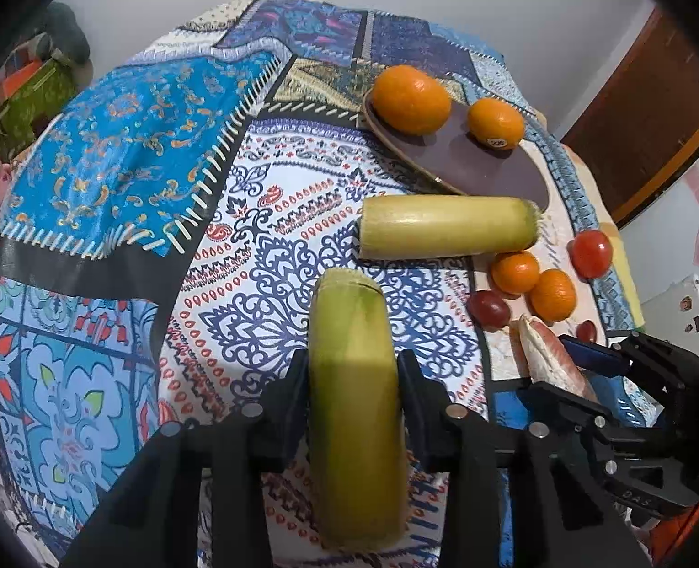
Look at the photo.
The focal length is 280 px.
Q1. How far from the camera would you say the surface at column 350, row 230 is? Round it. Reply in plain English.
A1. The surface at column 350, row 230 has a depth from the camera of 17cm.

Q2. How far from the camera would you say the surface at column 383, row 174 is? Round it. Reply in plain English.
A2. The surface at column 383, row 174 has a depth from the camera of 19cm.

Q3. How far from the camera would you say the surface at column 222, row 124 is? Round it. Reply in plain English.
A3. The surface at column 222, row 124 has a depth from the camera of 17cm.

Q4. How far from the camera would you say the surface at column 368, row 93 is? Round it. Reply in plain English.
A4. The surface at column 368, row 93 has a depth from the camera of 20cm.

Q5. How far from the camera would you say the surface at column 186, row 406 is? Round it. Reply in plain English.
A5. The surface at column 186, row 406 has a depth from the camera of 9cm.

Q6. How far from the camera would you say the surface at column 302, row 201 is? Round it. Reply in plain English.
A6. The surface at column 302, row 201 has a depth from the camera of 17cm.

Q7. How far does the surface at column 327, row 409 lie from the point of view of this shot? Round it. Reply in plain English.
A7. In this image, the depth of the surface at column 327, row 409 is roughly 9cm.

Q8. Straight-line distance, the surface at column 368, row 93 to the surface at column 383, row 174? Round it. Reply in plain English.
A8. A straight line from the surface at column 368, row 93 to the surface at column 383, row 174 would be 9cm long.

